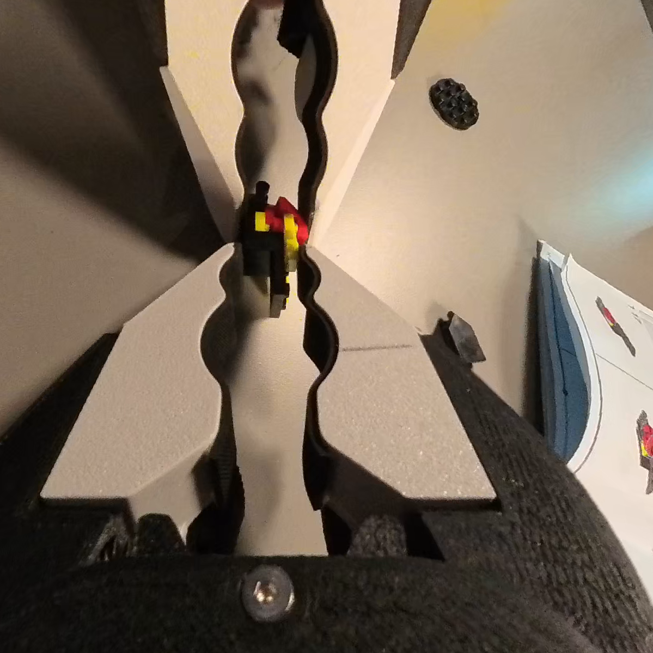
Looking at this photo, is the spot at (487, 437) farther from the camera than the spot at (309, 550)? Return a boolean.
False
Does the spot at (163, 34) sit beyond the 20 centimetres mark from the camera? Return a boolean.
False
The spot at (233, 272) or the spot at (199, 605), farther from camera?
The spot at (233, 272).
